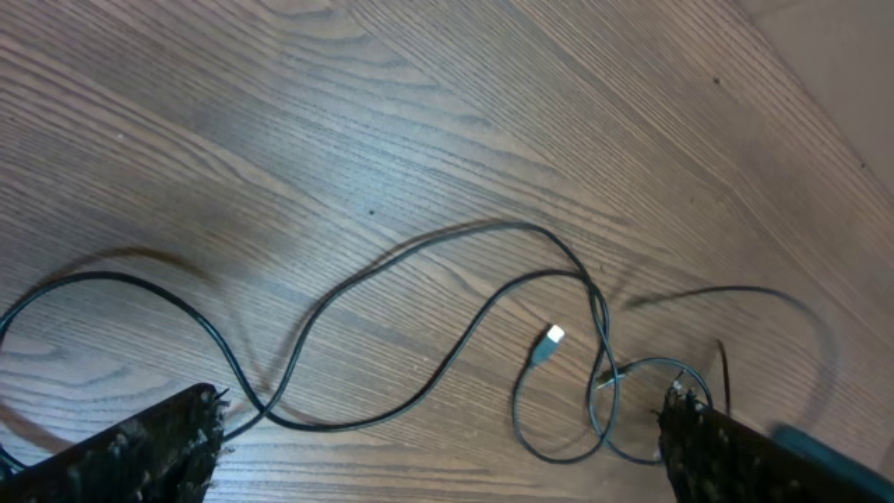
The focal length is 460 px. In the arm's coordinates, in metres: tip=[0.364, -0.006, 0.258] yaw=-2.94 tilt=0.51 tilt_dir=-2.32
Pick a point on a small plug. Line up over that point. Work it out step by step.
Small plug: at (548, 343)
Going straight down, the gripper lands at: (299, 240)
Error right in the picture ≈ 0.227 m
Error up in the picture ≈ -0.112 m
Picture right, in the arm's axes = (cos(yaw), sin(yaw)) = (cos(-2.94), sin(-2.94)) = (-0.980, -0.200)
Picture up, in the arm's axes = (-sin(yaw), cos(yaw)) = (0.200, -0.980)
Move = error right × picture right + error up × picture up = 0.227 × (-0.980, -0.200) + (-0.112) × (0.200, -0.980) = (-0.245, 0.064) m
New position = tip + move = (0.364, -0.006) + (-0.245, 0.064) = (0.119, 0.058) m
Length of the move = √((-0.245)² + 0.064²) = 0.253 m
Lined up already (within 0.02 m)? 0.253 ≥ 0.02, so no
